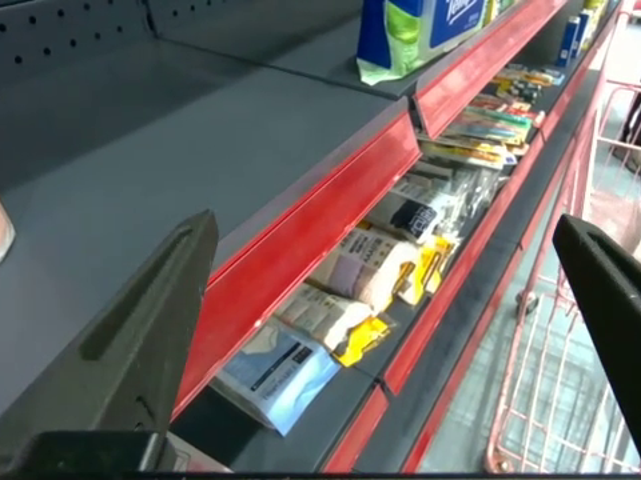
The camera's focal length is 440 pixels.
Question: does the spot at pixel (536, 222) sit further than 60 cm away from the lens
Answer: yes

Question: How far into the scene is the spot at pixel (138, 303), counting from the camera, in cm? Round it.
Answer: 10

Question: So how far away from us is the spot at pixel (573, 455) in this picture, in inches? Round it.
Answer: 38

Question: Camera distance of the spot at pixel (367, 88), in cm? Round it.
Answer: 36

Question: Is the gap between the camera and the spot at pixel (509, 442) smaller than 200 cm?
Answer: yes

